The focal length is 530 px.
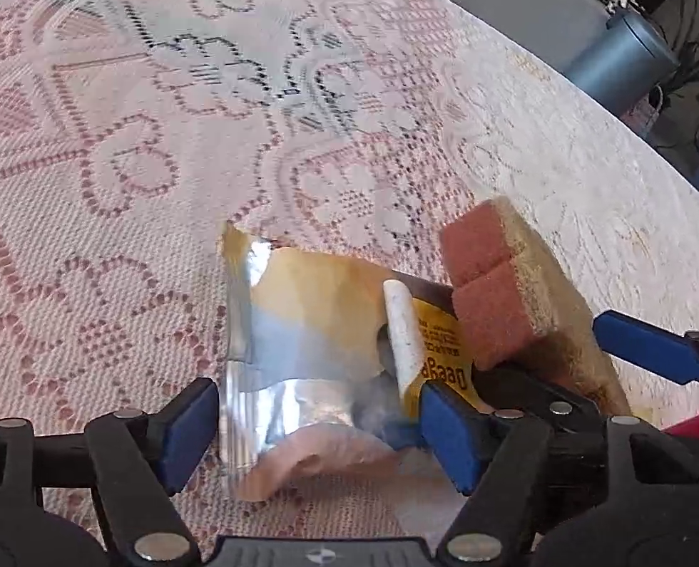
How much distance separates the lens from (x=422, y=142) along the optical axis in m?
0.280

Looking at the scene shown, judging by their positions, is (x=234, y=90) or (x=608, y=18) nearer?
(x=234, y=90)

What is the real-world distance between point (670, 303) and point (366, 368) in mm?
340

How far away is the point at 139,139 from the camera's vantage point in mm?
189

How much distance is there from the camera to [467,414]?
0.374ft

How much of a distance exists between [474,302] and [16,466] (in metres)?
0.137

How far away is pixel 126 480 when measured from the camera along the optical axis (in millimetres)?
75

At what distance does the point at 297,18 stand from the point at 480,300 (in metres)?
0.206

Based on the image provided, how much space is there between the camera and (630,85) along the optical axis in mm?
1437

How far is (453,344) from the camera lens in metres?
0.165

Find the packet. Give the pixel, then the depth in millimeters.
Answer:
(312, 332), 148 millimeters

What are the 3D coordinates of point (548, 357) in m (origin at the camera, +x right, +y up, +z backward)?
(0.063, -0.024, -0.160)

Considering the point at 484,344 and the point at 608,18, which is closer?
the point at 484,344

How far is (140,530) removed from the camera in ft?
0.207

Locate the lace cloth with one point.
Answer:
[33,189]

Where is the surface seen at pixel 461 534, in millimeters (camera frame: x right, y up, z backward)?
(15, -34, -65)

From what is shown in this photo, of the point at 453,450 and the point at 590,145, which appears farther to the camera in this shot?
the point at 590,145

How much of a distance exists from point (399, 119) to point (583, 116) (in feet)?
0.900

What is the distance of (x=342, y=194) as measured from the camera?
9.09 inches
